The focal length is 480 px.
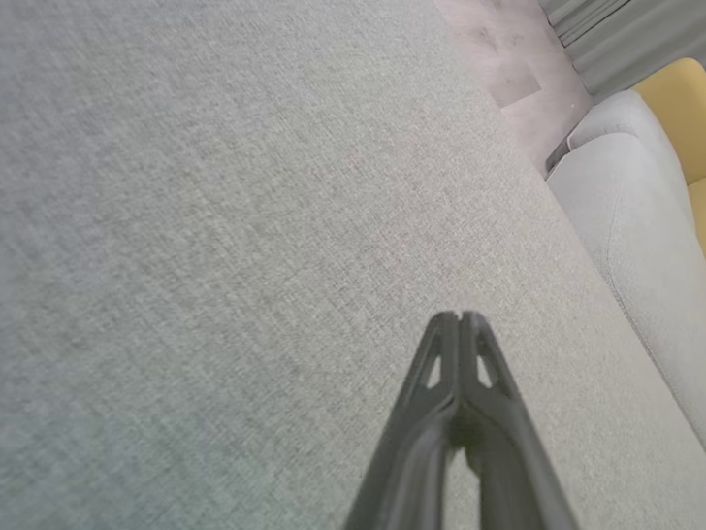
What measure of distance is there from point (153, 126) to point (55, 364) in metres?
0.069

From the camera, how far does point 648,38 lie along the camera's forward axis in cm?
285.4

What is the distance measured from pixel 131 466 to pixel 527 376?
0.522 ft

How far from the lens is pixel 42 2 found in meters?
0.143

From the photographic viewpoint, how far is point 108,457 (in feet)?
0.357

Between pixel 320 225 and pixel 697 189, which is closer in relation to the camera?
pixel 320 225

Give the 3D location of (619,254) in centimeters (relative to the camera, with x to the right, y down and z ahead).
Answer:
(36.9, -1.6, 60.9)

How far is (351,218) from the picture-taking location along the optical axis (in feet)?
0.584

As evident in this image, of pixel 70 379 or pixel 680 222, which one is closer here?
pixel 70 379

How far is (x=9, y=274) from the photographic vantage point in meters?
0.113

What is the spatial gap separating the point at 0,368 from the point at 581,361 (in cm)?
24.6

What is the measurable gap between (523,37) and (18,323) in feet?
8.595

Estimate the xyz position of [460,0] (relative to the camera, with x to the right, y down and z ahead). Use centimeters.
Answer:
(39.1, -97.2, 174.2)

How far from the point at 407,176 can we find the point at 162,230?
0.366 feet

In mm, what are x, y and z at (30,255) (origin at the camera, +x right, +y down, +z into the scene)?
(-68, -2, 116)

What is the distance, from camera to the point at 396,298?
0.175 metres

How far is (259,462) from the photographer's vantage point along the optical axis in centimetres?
12.4

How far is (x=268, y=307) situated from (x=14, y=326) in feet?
0.183

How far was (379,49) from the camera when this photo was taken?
254mm

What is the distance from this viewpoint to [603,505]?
0.202 meters

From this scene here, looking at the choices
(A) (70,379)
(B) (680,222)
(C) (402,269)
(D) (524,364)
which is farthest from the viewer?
(B) (680,222)

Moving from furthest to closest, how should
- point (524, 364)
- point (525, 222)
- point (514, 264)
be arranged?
point (525, 222) > point (514, 264) > point (524, 364)

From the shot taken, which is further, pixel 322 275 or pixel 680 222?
pixel 680 222
